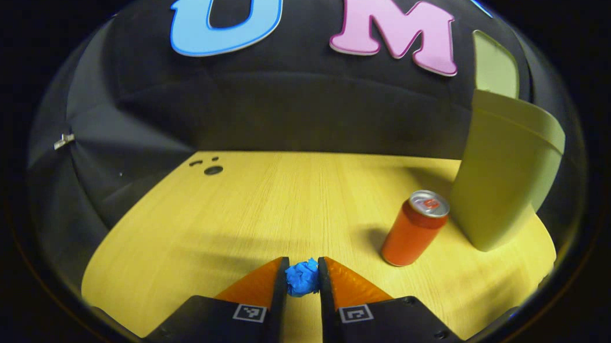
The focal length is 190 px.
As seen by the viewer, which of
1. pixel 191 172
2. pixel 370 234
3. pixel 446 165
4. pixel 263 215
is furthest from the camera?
pixel 446 165

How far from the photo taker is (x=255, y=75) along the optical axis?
35.8 centimetres

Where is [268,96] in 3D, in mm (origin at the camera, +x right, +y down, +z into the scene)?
(-84, -199, 395)

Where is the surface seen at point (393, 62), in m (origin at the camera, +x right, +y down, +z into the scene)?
(0.207, -0.293, 0.331)

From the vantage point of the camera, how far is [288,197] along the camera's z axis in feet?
1.186

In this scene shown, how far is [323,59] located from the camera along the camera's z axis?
1.114 feet

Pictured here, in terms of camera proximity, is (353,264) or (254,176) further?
(254,176)

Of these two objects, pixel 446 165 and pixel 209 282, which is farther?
pixel 446 165

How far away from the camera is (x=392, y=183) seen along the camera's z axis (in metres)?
0.410

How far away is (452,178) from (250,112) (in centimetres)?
60.2

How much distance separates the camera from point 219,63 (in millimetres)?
329

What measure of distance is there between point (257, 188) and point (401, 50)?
501mm

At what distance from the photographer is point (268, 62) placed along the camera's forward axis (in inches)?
13.42

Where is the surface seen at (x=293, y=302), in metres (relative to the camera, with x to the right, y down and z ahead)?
(-0.013, 0.180, 0.173)

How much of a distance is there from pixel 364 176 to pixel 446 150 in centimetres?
31.7

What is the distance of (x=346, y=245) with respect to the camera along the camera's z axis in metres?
0.259

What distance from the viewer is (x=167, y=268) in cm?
18.8

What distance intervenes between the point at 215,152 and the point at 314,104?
0.344 m

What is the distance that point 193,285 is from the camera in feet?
0.573

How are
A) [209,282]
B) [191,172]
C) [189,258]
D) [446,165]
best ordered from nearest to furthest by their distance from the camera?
[209,282] → [189,258] → [191,172] → [446,165]

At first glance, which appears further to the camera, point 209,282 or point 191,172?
point 191,172

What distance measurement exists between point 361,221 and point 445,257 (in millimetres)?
179

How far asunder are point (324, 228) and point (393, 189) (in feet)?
0.669
